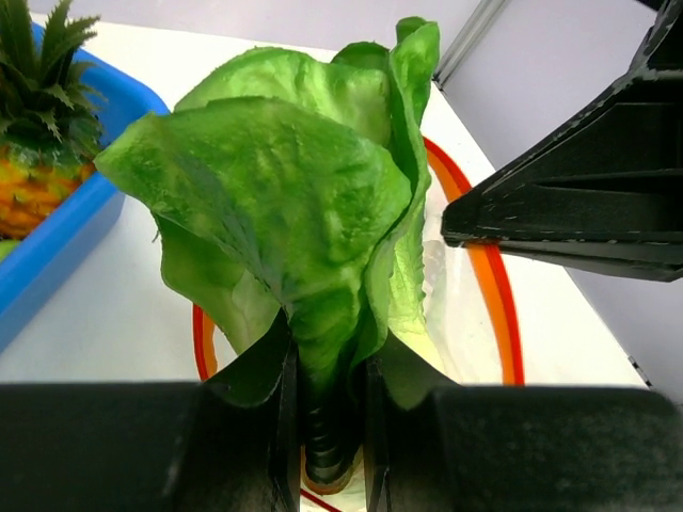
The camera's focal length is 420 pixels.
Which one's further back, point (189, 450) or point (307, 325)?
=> point (307, 325)
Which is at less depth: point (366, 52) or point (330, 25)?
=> point (366, 52)
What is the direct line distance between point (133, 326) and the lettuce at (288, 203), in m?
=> 0.316
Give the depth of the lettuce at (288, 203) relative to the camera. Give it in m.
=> 0.081
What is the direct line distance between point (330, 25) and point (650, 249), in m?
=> 0.657
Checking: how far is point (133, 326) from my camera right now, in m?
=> 0.343
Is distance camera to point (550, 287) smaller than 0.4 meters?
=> No.
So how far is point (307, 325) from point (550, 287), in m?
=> 0.621
